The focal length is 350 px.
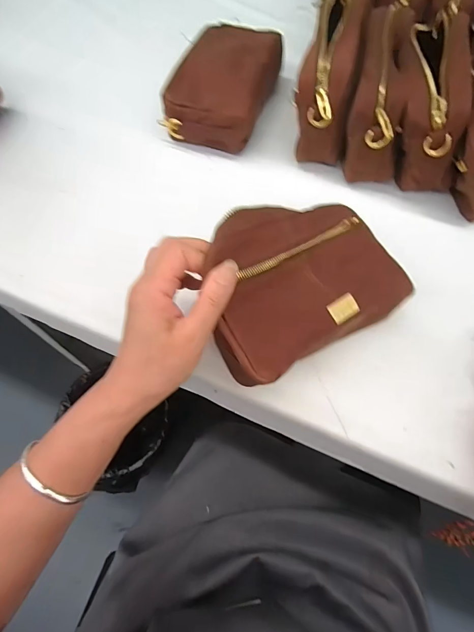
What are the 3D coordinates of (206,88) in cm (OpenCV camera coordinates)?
(-3.7, -27.3, 42.1)

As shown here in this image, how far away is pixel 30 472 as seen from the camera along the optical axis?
24.3 centimetres

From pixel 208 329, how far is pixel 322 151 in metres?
0.31

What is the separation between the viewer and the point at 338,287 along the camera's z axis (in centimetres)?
28.9

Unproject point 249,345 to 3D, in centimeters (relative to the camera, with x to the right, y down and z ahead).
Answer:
(0.9, 2.2, 26.0)

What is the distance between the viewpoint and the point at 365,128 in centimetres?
37.0

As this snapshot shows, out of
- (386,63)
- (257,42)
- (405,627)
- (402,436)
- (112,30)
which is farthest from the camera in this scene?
(112,30)

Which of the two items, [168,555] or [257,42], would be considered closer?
[168,555]

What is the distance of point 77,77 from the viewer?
499mm

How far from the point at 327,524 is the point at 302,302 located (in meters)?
0.34

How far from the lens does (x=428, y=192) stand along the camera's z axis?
0.45m

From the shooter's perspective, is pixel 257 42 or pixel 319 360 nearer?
pixel 319 360

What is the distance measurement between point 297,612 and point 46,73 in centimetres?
75.1

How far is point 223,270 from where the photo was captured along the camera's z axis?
9.85 inches

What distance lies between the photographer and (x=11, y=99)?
18.49 inches

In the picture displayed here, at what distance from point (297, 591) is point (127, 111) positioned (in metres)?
0.64

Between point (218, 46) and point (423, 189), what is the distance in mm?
318

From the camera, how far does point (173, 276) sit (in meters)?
0.25

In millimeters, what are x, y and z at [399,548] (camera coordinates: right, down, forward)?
(199, 285, 429)

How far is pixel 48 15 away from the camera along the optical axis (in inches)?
23.07

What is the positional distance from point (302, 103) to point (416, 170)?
0.15 meters

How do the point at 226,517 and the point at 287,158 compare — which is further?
the point at 287,158

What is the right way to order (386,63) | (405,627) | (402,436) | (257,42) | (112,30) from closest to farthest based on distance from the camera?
1. (402,436)
2. (386,63)
3. (405,627)
4. (257,42)
5. (112,30)
